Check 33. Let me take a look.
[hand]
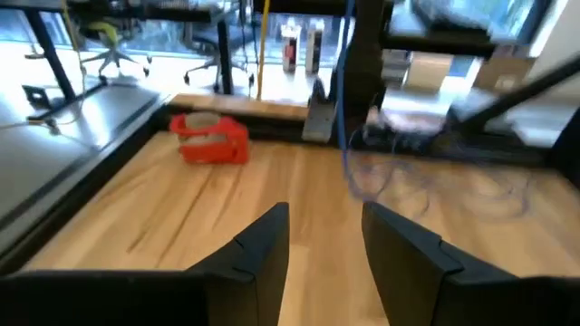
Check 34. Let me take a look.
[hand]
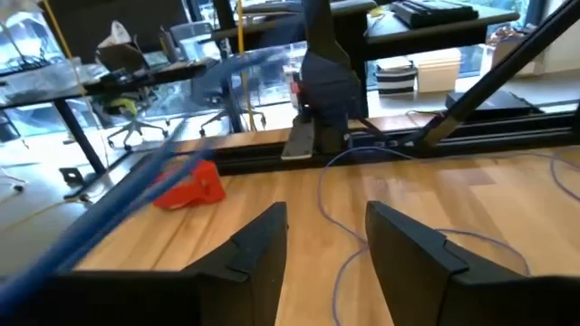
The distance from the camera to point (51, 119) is 366cm.
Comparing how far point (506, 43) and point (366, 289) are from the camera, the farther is point (506, 43).
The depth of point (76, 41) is 304cm.
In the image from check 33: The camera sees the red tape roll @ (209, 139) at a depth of 46cm.
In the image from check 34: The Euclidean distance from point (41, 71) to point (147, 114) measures 126cm.
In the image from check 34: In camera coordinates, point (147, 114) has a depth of 332cm.
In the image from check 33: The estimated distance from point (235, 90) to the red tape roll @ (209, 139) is 235cm.
